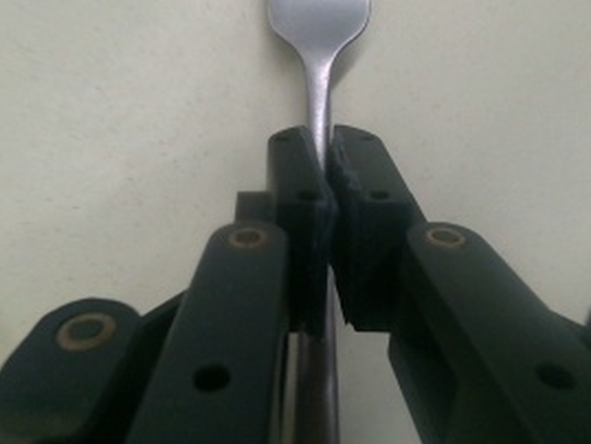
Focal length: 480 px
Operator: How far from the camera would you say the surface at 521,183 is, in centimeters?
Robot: 12.3cm
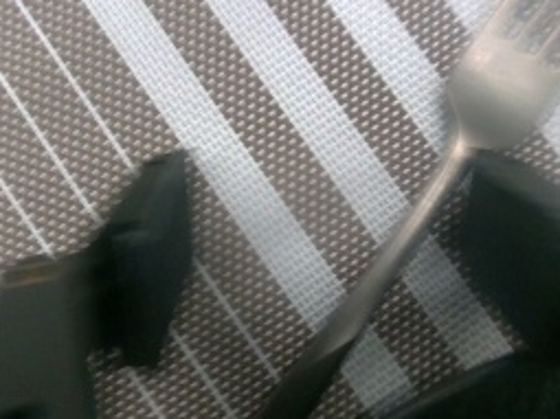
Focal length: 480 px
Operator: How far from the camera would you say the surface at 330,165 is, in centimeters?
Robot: 10.7cm
